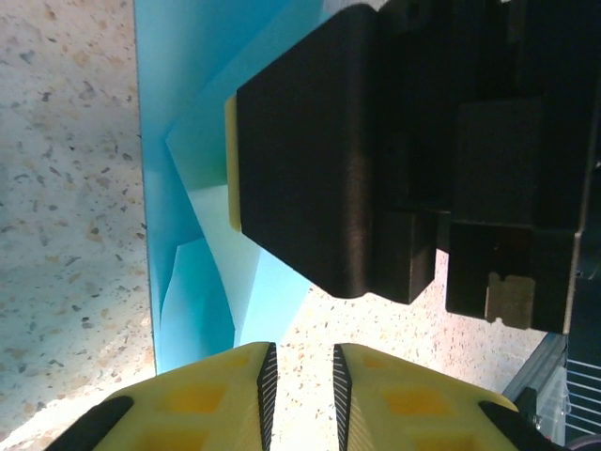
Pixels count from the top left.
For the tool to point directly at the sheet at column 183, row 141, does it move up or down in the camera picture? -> up
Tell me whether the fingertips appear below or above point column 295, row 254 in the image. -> below
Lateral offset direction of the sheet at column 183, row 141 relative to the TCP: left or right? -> left
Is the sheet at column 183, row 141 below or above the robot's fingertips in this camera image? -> above
